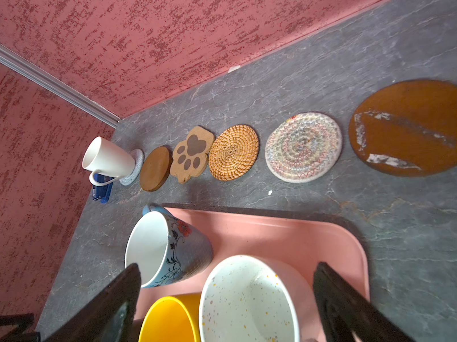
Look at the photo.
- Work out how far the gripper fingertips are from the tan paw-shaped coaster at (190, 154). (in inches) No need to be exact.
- Approximately 13 inches.
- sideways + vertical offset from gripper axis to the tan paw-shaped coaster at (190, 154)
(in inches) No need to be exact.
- 3 inches left, 3 inches down.
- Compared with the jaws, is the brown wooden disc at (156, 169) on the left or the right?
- Left.
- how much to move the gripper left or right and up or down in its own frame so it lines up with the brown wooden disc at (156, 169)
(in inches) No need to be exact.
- 6 inches left, 5 inches down.
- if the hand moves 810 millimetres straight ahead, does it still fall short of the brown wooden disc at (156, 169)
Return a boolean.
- False
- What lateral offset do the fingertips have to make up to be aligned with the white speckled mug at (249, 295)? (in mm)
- 34 millimetres right.
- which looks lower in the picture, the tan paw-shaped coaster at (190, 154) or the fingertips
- The fingertips.
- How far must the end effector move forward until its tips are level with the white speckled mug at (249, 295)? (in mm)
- Approximately 81 millimetres.
